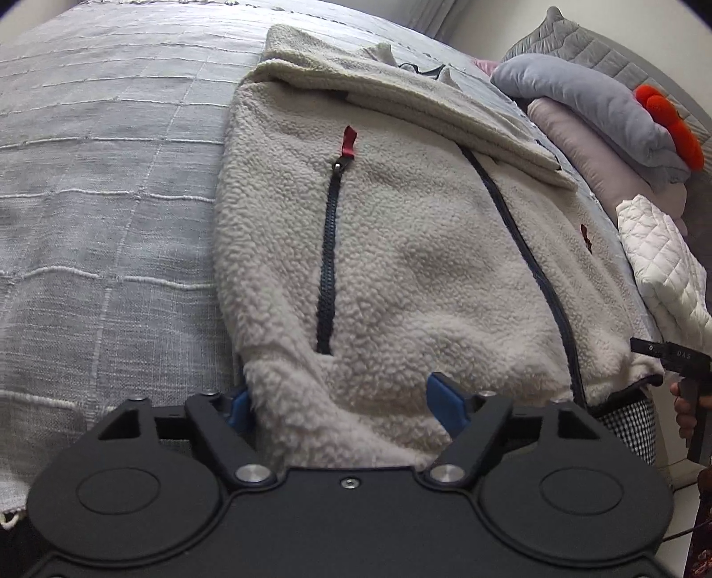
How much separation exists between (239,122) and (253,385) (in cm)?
19.6

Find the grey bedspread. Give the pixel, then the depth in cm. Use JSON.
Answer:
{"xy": [111, 187], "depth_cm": 16.6}

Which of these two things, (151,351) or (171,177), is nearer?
(151,351)

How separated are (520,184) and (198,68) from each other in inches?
16.97

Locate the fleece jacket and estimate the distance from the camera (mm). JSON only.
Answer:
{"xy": [400, 230], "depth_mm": 222}

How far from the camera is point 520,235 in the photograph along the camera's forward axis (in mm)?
309

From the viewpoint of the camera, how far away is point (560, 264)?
302 mm

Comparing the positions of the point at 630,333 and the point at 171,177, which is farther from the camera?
the point at 630,333

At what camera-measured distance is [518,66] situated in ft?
2.900

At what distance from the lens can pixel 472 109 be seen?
1.374 feet

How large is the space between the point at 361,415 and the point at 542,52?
80.05 inches

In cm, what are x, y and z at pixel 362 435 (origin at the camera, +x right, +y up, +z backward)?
(0.5, -5.3, -12.2)

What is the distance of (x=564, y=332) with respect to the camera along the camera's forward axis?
0.774 ft

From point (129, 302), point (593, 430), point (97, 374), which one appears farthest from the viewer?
point (129, 302)

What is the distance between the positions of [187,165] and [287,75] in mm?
160

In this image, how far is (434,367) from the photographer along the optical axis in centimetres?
16.6

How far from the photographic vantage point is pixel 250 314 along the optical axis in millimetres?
133

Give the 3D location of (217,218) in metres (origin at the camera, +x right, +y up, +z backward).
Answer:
(-0.068, 0.042, -0.158)

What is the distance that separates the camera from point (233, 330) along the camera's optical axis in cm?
13.2
